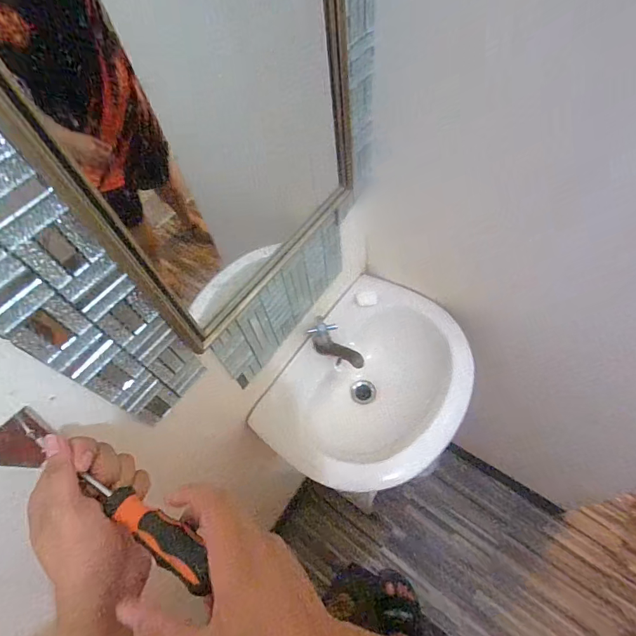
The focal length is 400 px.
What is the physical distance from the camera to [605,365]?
0.495 meters

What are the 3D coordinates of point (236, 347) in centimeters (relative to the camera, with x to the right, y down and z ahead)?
(-12.0, 4.3, 58.6)

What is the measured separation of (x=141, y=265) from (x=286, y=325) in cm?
36.5

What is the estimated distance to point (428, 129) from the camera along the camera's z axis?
27.12 inches

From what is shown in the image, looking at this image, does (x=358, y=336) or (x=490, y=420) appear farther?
(x=358, y=336)

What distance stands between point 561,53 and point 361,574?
80.9cm

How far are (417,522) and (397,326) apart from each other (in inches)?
14.57

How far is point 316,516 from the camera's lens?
712mm

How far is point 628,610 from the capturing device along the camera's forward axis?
511 mm

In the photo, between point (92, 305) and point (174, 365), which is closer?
point (92, 305)

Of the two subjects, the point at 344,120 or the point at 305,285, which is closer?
the point at 344,120

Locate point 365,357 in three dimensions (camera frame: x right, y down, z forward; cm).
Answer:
(10.2, 8.3, 84.9)

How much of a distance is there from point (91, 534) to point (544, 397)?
0.601m

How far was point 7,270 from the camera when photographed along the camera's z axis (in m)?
0.280

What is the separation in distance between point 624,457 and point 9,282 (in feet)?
2.267

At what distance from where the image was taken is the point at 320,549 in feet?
2.296

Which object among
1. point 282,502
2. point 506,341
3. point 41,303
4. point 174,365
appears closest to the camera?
point 41,303

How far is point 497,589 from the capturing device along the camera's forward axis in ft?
1.985

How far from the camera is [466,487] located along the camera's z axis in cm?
65.7

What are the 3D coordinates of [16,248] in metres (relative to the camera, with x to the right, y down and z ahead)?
(-0.210, -0.048, 0.278)

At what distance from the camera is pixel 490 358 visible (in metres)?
0.702

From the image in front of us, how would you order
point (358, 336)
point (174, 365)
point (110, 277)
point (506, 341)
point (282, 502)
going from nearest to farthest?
point (110, 277) < point (174, 365) < point (506, 341) < point (282, 502) < point (358, 336)

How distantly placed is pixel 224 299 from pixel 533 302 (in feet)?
1.438
